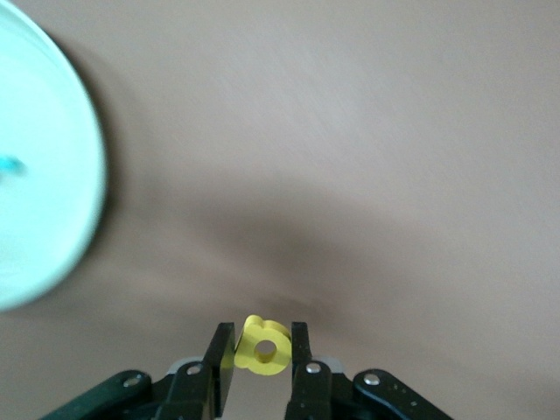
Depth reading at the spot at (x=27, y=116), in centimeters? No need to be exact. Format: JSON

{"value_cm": 21}

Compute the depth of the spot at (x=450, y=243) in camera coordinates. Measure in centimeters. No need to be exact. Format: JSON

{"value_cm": 22}

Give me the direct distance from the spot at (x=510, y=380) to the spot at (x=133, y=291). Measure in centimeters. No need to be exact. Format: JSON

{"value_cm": 27}

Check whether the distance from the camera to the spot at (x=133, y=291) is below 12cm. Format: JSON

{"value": false}

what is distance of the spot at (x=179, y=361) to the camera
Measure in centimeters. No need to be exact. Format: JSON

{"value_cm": 23}

